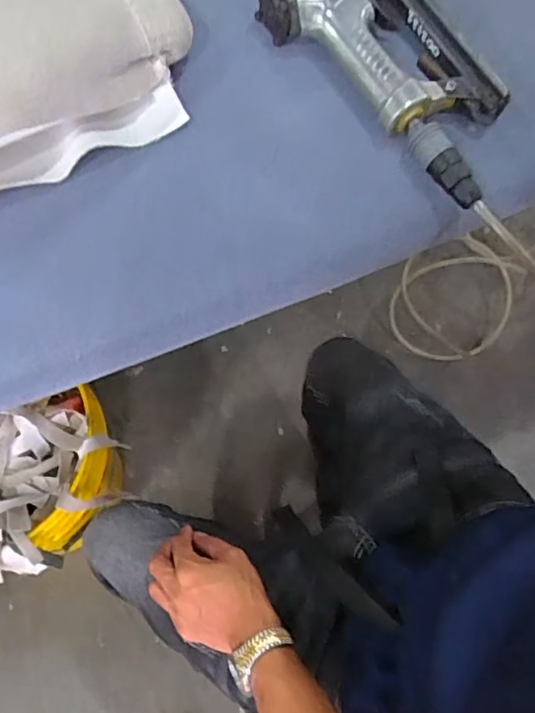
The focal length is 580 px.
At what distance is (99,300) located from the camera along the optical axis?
444mm

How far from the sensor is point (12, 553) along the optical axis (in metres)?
0.71

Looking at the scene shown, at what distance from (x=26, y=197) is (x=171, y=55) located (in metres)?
0.17

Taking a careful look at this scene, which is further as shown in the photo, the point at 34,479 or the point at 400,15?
the point at 34,479

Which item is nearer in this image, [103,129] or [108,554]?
[103,129]

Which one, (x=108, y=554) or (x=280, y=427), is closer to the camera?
(x=108, y=554)

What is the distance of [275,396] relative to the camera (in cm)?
117.5

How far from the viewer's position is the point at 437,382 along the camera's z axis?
1305mm

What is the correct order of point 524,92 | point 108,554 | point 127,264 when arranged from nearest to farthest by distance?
point 127,264 → point 524,92 → point 108,554

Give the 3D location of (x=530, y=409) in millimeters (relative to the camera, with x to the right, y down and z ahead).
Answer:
(573, 124, 1302)

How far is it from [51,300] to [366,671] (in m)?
0.41

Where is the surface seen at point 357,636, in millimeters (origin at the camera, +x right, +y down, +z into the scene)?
(82, 261, 521)

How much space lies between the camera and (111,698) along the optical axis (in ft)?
3.20

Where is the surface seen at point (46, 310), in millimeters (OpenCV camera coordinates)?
(-168, -33, 432)

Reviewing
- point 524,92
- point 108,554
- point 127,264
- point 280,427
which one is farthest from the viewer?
point 280,427

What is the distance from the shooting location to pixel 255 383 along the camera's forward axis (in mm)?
1146

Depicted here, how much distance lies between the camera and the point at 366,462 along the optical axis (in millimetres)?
623

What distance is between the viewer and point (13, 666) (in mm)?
971

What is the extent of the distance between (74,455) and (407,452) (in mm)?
454

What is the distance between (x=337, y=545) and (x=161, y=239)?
334mm

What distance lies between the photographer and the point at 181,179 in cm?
49.4

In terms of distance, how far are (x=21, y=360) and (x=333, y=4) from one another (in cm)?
38.0

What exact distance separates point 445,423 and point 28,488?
54.4cm
